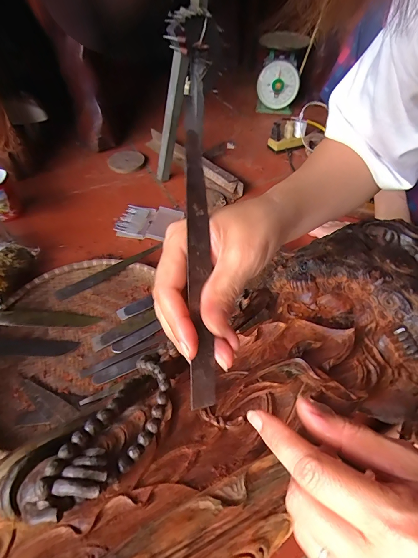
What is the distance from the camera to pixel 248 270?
0.624ft

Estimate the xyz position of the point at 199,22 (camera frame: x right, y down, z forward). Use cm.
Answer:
(-1.7, -47.1, 56.5)

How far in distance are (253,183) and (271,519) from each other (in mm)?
688

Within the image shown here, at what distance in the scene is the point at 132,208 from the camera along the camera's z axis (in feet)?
2.316

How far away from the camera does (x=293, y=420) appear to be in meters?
0.231

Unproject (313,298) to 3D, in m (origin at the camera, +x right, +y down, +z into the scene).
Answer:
(0.114, 0.021, 0.335)

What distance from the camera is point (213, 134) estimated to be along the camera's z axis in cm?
99.3

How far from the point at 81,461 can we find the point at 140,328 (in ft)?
1.092

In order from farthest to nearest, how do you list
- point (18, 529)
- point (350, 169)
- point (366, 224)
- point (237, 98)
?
point (237, 98)
point (366, 224)
point (350, 169)
point (18, 529)

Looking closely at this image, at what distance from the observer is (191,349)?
0.577ft

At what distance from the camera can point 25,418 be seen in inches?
16.46

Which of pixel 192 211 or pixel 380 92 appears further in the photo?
pixel 380 92

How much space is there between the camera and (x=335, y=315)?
1.056 ft

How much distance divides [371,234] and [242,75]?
996 mm

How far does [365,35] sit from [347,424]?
54.0cm

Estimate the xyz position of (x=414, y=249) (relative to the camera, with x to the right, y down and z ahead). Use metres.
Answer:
(0.229, -0.033, 0.342)

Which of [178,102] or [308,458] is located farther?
[178,102]

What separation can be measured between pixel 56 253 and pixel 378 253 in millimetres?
588

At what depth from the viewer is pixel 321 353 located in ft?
0.927

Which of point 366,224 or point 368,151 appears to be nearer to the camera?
point 368,151

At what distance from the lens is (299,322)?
0.305m

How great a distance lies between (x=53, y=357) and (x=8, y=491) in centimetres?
33.3

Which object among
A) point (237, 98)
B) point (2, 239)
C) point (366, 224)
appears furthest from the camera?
point (237, 98)
